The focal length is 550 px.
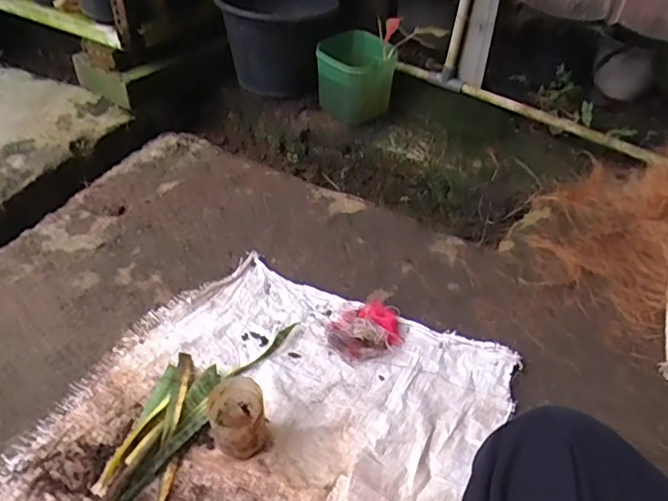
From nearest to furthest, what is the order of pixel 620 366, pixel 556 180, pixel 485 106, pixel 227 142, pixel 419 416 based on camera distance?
pixel 419 416 < pixel 620 366 < pixel 556 180 < pixel 485 106 < pixel 227 142

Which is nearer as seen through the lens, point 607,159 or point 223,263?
point 223,263

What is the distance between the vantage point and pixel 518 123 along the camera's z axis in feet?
4.133

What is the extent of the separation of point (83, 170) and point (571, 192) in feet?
3.296

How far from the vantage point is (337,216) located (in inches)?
41.65

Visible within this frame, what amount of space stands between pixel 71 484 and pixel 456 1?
3.456ft

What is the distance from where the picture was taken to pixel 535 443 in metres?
0.465

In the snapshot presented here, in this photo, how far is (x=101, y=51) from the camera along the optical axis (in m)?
1.197

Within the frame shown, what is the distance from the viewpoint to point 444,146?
1218 mm

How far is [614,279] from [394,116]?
599mm

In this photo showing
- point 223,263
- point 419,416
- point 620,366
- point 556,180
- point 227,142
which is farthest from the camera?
point 227,142

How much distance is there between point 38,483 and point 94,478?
62mm

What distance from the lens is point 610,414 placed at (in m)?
0.770

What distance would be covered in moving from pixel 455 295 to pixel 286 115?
63.3 centimetres

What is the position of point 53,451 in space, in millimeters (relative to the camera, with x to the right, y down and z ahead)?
(-351, 252, 691)

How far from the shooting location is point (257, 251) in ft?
3.091

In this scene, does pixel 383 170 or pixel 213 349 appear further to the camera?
pixel 383 170

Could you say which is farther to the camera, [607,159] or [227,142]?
[227,142]

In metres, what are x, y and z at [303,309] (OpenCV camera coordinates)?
(-0.049, 0.094, 0.882)

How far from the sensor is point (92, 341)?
0.826 metres

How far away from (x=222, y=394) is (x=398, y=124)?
2.653ft

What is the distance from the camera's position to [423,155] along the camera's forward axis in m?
1.214

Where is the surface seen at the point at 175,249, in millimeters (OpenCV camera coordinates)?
(-278, -2, 970)
